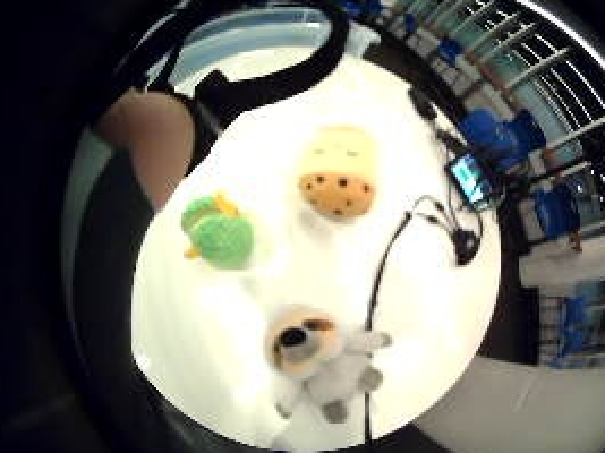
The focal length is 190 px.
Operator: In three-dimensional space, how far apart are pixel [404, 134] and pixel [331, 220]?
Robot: 0.306 m
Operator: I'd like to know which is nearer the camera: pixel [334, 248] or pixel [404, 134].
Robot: pixel [334, 248]
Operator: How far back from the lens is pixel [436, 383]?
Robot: 0.186 m
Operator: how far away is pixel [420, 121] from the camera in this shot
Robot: 0.403 m
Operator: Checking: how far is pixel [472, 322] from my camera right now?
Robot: 0.233 m
